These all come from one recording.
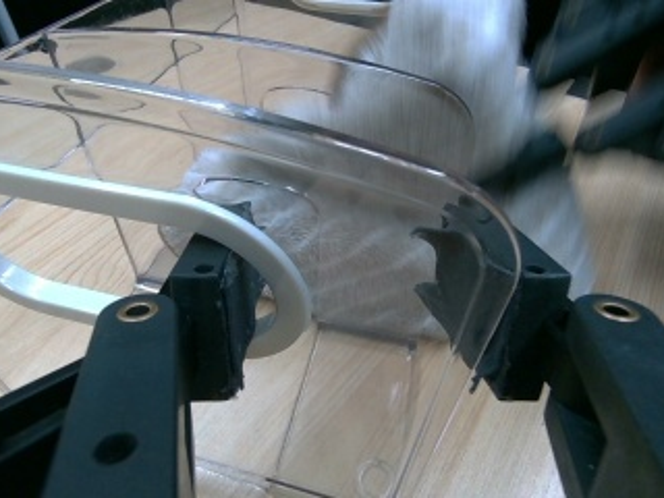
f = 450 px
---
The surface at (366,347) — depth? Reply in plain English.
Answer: 206 millimetres.
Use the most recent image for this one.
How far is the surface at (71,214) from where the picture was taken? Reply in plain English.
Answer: That's 265 millimetres.
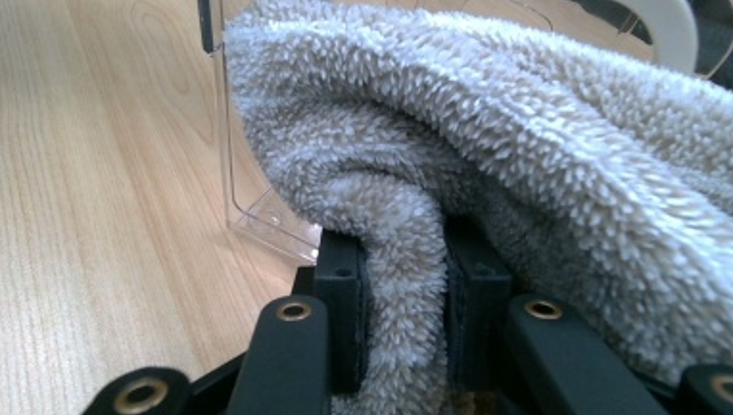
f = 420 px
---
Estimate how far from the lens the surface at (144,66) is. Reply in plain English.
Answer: 251 millimetres from the camera.
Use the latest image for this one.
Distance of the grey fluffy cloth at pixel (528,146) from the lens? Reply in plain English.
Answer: About 69 millimetres from the camera.
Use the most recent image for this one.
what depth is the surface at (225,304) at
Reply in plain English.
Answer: That's 159 millimetres.
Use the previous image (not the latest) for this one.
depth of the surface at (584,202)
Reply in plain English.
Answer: About 289 millimetres from the camera.
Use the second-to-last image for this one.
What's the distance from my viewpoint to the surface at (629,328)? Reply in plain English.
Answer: It's 69 millimetres away.
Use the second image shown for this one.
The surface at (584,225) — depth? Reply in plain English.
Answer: Estimated at 68 millimetres.
